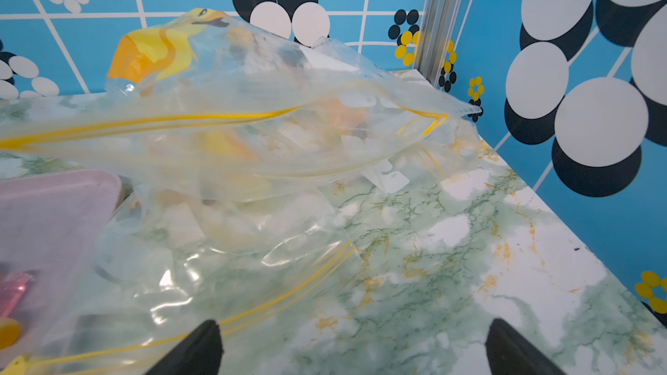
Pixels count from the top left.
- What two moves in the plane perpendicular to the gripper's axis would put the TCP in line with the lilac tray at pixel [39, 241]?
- Left by 21.9 cm, then down by 3.6 cm.
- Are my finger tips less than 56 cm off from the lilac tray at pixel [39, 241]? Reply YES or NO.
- YES.
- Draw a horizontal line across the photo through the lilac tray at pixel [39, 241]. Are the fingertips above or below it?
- Below.
